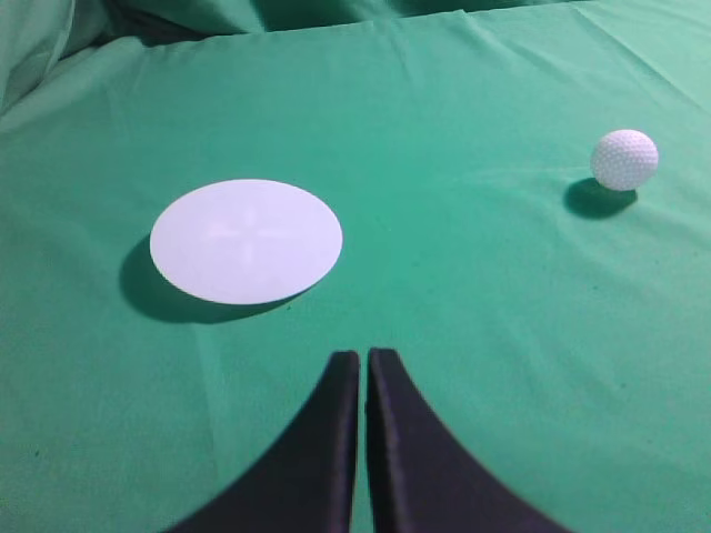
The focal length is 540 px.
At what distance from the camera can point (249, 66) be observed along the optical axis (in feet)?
1.93

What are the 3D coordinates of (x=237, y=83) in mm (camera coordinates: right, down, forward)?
(-119, -166, 554)

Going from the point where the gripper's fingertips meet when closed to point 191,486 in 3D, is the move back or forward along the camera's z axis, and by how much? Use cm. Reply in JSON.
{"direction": "forward", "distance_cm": 11.4}

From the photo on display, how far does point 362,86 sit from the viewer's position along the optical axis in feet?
1.74

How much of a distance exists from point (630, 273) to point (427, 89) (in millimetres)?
277

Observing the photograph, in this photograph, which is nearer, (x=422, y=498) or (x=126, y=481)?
(x=422, y=498)

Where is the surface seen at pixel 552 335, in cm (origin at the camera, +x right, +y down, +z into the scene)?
(10.2, 4.5, 28.3)

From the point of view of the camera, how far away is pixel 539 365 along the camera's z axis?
26.9 centimetres

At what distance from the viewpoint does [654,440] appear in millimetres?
238

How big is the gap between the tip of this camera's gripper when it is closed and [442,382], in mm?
154

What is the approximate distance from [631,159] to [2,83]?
508 millimetres

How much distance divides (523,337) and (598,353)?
3.6cm

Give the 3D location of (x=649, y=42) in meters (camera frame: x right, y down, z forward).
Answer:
(0.303, -0.212, 0.569)

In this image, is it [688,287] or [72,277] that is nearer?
[688,287]

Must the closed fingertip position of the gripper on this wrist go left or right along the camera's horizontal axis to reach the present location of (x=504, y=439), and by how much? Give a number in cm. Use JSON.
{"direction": "right", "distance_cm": 6.3}

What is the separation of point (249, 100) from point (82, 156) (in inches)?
6.12

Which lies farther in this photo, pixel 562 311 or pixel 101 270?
pixel 101 270

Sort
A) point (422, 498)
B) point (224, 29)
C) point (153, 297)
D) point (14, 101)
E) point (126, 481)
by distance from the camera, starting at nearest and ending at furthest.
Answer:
point (422, 498) → point (126, 481) → point (153, 297) → point (14, 101) → point (224, 29)

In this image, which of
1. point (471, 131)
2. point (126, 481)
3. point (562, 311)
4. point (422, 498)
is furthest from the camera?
point (471, 131)

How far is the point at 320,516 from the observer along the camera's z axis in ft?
0.20

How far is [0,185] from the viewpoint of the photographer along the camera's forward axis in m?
0.42

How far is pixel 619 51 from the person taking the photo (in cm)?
55.6

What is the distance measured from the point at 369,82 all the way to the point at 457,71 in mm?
88

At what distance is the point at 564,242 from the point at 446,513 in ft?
0.98

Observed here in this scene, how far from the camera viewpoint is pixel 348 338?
0.29m

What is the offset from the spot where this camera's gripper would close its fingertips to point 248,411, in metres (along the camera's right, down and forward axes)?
(-0.053, 0.046, 0.140)

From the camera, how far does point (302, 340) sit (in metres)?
0.29
